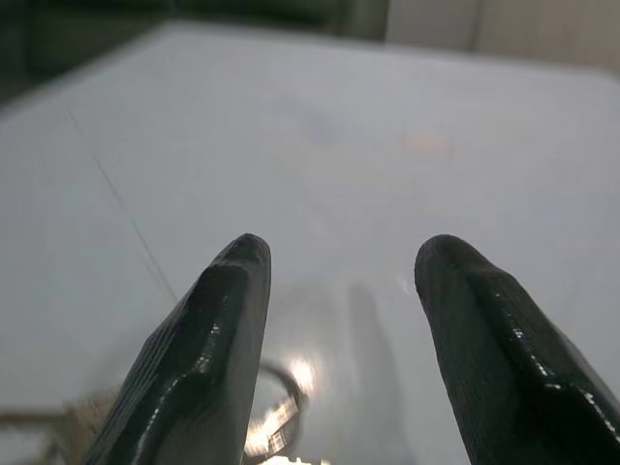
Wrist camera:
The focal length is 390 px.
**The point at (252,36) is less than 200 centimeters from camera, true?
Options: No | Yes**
Yes

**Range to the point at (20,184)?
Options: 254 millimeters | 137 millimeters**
254 millimeters

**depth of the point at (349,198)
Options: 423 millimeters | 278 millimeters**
278 millimeters

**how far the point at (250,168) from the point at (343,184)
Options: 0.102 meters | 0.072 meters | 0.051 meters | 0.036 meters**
0.072 meters

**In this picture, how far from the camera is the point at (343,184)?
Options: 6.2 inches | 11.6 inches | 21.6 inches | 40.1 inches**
11.6 inches

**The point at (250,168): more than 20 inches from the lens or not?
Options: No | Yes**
No

